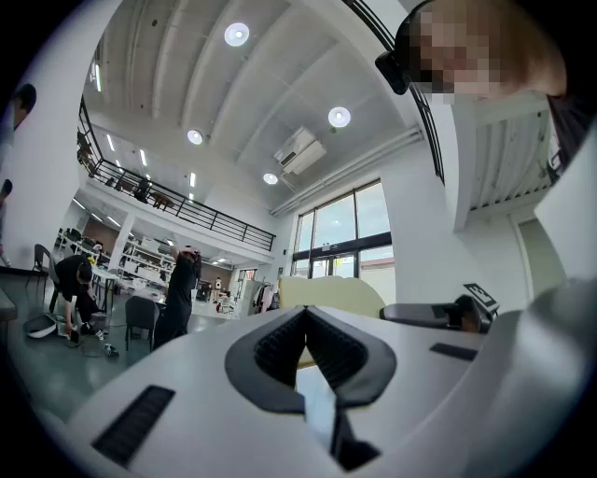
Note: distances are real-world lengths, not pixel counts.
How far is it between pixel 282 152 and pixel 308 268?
12.305ft

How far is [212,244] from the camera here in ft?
13.944

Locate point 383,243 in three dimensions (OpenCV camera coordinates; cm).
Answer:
(190.6, 12.7, 293.8)

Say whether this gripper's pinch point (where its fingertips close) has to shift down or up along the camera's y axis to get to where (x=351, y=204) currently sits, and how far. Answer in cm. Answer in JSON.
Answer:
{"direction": "up", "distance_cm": 104.2}

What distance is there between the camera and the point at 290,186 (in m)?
5.149

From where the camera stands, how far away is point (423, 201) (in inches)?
88.46

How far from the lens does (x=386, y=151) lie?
9.871 feet

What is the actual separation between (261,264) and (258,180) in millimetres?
3840

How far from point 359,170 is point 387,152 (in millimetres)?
936

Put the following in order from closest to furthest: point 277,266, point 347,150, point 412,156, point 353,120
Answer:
point 412,156 → point 353,120 → point 347,150 → point 277,266

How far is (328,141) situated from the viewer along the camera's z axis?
397.1 cm

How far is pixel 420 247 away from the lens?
2.109m

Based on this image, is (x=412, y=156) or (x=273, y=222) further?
(x=273, y=222)

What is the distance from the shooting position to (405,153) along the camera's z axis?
278.7 cm

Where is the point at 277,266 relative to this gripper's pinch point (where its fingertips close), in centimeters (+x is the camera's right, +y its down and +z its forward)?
(-88.0, 105.5, 517.6)

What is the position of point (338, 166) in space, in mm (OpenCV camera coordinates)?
(1247, -2345, 4272)

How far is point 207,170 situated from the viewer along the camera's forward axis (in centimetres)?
488.4

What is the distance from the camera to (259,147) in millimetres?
4527

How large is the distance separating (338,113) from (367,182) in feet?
6.656

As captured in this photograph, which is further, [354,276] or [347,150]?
[347,150]

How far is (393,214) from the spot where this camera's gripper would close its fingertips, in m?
3.323

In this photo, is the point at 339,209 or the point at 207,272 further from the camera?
the point at 207,272

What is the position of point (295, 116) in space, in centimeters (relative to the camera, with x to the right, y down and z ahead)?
(-15.1, -365.2, 345.4)

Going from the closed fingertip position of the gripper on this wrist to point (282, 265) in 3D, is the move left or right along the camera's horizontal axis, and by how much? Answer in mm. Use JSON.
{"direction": "left", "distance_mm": 674}

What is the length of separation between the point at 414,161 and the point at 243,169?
5.979m

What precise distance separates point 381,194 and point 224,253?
6.481 meters

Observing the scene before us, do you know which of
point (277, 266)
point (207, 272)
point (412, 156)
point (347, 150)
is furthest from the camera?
point (207, 272)
